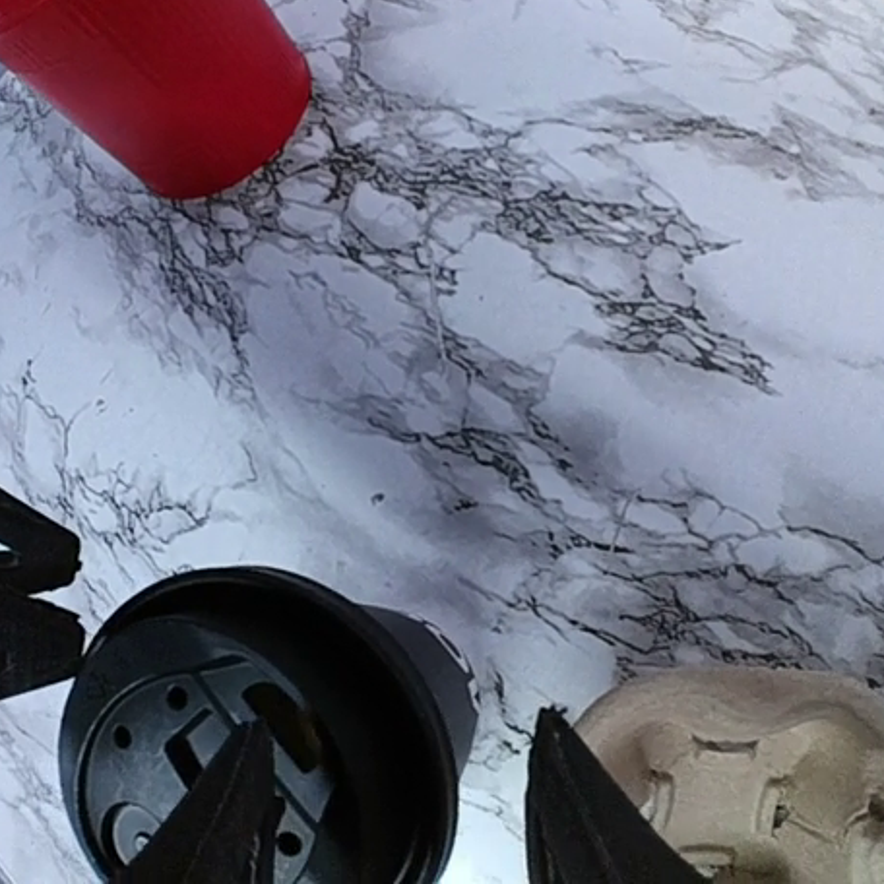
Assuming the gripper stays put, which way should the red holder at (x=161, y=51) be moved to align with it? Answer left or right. right
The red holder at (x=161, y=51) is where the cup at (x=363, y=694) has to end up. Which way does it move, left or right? left
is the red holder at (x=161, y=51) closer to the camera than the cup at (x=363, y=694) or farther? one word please farther
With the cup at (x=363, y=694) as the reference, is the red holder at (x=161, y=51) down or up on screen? up
